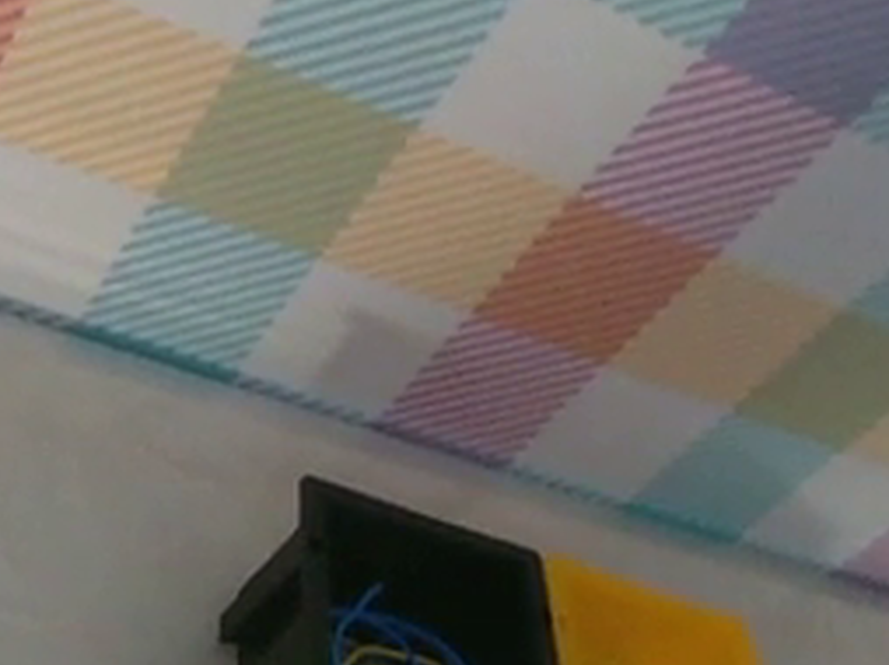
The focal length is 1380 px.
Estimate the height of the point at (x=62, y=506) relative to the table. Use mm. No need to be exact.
0 mm
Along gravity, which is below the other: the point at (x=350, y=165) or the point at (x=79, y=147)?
the point at (x=79, y=147)
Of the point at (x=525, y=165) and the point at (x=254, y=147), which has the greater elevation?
the point at (x=525, y=165)
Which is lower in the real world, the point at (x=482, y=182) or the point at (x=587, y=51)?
the point at (x=482, y=182)
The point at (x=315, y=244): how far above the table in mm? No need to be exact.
86 mm
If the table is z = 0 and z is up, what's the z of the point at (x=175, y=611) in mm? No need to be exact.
0 mm
